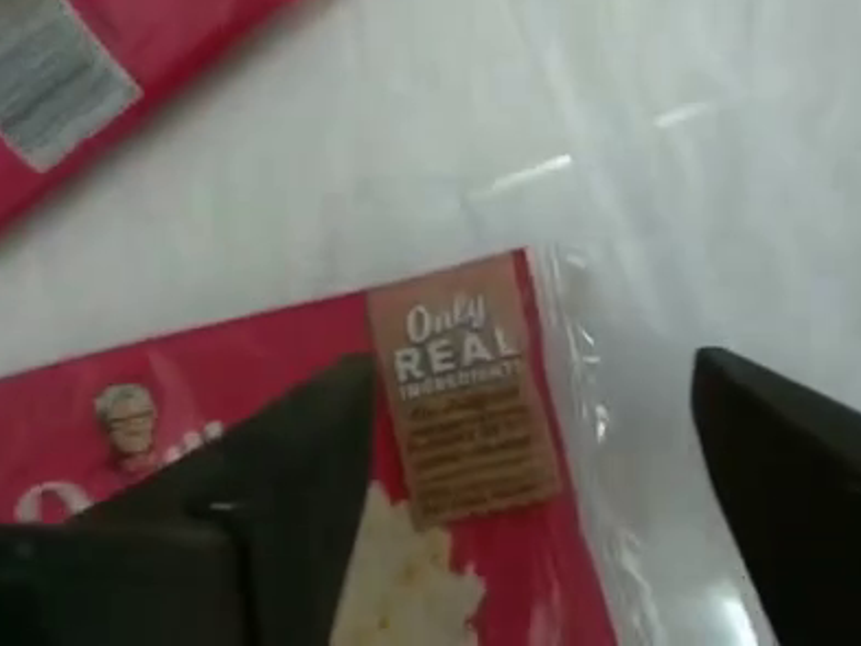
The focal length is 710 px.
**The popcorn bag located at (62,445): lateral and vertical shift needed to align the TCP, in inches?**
Adjust 3.2 inches to the left and 0.8 inches down.

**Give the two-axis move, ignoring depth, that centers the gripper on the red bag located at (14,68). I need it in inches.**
It needs 3.8 inches to the left and 1.7 inches up.

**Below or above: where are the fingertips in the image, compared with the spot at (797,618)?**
In the image, the fingertips are above the spot at (797,618).

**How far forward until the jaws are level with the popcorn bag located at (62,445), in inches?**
It's 0.4 inches.

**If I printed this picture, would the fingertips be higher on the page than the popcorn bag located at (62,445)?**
Yes.

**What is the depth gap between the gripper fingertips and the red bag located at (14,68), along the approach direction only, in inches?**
1.7 inches in the pointing direction.

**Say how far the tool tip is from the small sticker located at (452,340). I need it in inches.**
About 0.7 inches from the small sticker located at (452,340).

